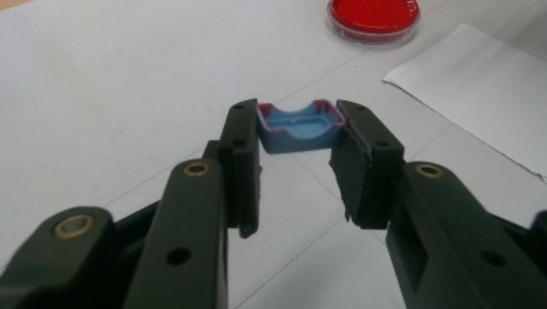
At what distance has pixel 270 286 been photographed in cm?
14.2

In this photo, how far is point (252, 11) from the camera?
0.288m

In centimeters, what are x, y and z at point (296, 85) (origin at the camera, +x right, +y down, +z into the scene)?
(1.7, -5.2, 22.5)

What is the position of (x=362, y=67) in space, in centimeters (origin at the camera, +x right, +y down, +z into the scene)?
(7.0, -6.8, 23.4)

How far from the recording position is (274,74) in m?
0.233

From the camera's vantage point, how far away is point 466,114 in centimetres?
20.1

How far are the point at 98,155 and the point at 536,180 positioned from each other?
0.267 meters

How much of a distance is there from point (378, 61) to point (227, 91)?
4.85 inches

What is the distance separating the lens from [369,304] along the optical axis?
0.136 metres

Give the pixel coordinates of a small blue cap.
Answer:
(300,127)

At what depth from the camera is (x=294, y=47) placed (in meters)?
0.253

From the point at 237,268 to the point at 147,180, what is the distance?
3.06 inches

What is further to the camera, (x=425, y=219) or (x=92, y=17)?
(x=92, y=17)

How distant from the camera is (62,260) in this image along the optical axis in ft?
0.161

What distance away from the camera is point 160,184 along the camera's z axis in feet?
0.583

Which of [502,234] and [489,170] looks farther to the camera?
[489,170]

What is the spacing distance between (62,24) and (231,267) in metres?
0.296

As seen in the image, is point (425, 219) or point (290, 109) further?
point (290, 109)
